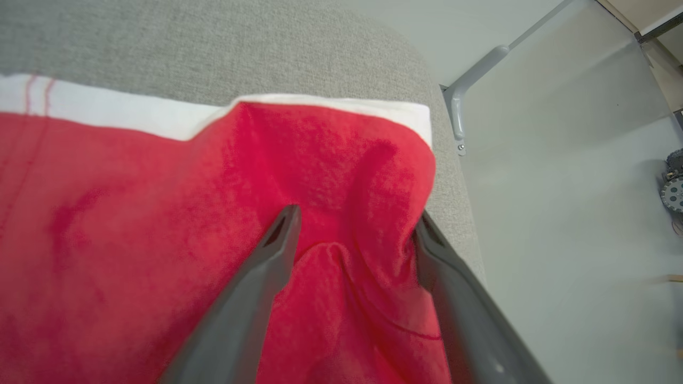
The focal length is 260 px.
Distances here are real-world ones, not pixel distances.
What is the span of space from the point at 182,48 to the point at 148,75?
0.027 metres

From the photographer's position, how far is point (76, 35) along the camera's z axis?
0.390 ft

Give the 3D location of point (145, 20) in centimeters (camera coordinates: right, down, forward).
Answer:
(-10.7, -9.4, 13.8)

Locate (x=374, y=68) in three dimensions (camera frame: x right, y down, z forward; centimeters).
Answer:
(2.8, -10.3, 22.0)

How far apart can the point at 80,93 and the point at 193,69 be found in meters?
0.052

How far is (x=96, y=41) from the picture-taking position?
12.2 centimetres

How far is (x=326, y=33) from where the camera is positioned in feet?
0.680

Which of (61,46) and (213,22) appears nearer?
(61,46)

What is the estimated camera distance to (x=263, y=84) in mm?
159

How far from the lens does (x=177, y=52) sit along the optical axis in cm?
14.0

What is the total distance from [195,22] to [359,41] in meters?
0.130

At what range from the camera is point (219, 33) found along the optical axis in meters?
0.158

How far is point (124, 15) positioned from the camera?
0.134 metres

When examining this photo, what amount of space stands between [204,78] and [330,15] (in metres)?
0.135

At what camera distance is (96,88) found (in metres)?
0.116

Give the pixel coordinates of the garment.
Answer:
(133,214)

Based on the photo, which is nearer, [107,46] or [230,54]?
[107,46]
